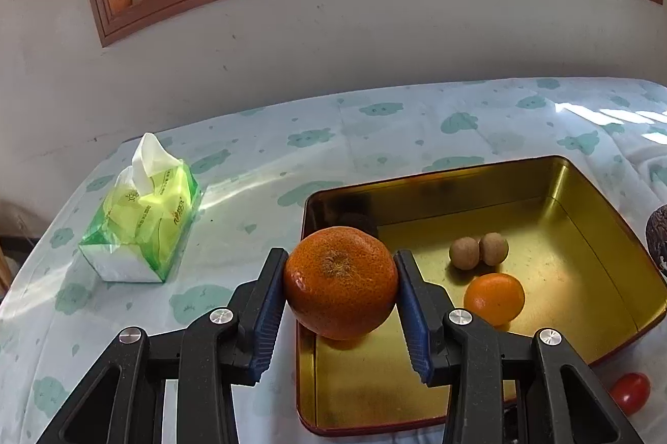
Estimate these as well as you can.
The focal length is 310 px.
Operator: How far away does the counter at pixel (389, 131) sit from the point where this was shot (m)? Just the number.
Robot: 0.409
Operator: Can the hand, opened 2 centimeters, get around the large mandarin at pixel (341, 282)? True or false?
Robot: False.
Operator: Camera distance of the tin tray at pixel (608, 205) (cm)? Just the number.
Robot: 17.4
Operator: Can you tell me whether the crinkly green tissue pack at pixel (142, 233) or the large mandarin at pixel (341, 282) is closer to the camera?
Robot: large mandarin
